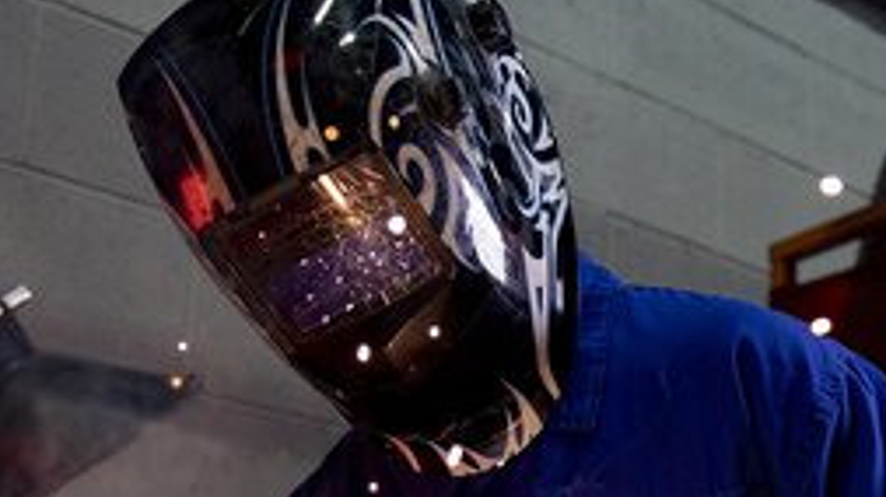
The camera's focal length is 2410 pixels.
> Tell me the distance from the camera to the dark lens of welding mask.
1.37m
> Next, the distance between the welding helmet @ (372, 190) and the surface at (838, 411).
0.31m
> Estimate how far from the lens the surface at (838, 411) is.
1.47m
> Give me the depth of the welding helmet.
1.36m
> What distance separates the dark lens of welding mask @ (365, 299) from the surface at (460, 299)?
0.06m
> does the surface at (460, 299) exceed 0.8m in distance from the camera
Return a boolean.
true
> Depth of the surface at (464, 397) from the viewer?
1.46m
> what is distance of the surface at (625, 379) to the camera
1.53m
